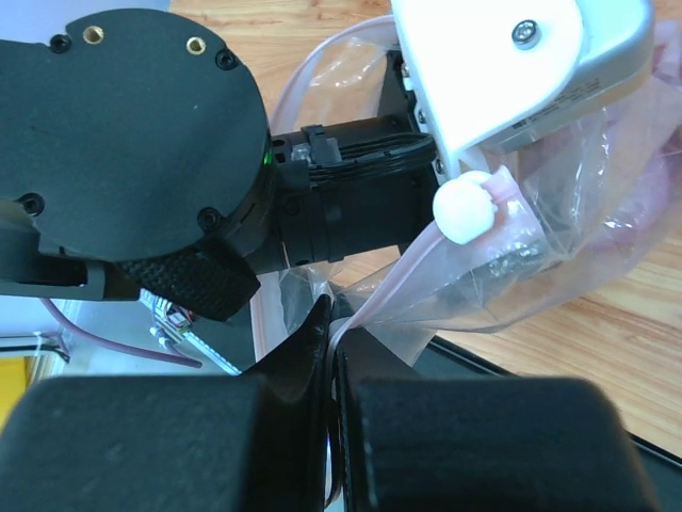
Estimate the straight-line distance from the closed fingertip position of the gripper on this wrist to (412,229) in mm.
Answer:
49

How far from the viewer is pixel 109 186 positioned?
0.086m

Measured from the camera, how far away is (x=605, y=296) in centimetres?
26.3

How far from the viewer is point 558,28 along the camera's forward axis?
0.272 ft

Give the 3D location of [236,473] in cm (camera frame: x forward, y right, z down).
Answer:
(2.9, -0.7, 1.6)

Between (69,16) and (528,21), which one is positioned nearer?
(528,21)

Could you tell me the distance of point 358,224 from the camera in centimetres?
16.3

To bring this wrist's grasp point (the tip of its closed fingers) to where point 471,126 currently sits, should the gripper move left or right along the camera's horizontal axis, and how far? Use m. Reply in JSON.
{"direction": "right", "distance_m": 0.034}

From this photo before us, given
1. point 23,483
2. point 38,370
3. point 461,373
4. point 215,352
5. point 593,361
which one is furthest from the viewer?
point 38,370

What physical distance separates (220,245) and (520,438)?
8.8cm

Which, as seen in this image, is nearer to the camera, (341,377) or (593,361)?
(341,377)

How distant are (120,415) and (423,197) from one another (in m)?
0.144

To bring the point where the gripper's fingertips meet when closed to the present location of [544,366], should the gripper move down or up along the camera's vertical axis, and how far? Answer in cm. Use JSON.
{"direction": "down", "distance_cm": 5.6}

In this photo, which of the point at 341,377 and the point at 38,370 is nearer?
the point at 341,377

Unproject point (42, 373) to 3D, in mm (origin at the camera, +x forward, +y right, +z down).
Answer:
(748, -540, 220)

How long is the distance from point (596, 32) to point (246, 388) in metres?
0.097

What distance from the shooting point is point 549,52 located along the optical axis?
8.5 cm

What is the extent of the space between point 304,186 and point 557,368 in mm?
227

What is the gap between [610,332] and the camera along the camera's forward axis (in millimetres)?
259

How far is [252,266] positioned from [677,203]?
0.245 metres

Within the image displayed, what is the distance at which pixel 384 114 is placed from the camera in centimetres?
18.4

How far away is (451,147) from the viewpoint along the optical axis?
104mm

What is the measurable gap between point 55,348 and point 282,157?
73.4 centimetres

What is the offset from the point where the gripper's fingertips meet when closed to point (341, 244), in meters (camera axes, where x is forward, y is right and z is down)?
(0.017, 0.003, -0.024)

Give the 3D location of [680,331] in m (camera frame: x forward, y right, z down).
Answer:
(0.239, 0.202, 0.045)

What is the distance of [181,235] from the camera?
0.087 metres

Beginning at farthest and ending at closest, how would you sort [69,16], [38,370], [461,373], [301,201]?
[38,370], [69,16], [461,373], [301,201]
